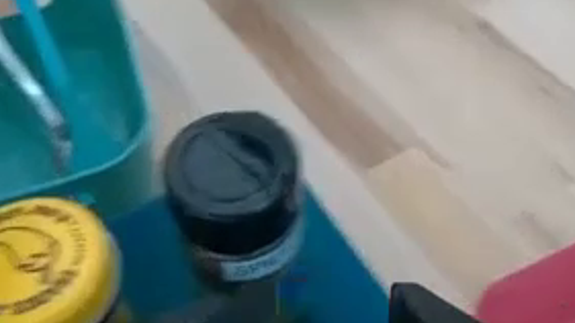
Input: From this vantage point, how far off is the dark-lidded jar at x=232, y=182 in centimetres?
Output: Roughly 20.3 cm
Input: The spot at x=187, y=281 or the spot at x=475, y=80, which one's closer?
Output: The spot at x=187, y=281
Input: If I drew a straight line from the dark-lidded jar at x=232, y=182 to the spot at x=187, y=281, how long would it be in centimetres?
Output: Roughly 8.7 cm
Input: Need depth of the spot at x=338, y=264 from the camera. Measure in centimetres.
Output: Roughly 23.8 cm
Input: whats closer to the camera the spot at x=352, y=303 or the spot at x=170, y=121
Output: The spot at x=352, y=303
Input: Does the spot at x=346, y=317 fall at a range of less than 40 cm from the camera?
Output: Yes
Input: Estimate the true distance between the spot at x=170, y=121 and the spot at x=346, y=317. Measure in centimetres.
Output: Roughly 16.6 cm
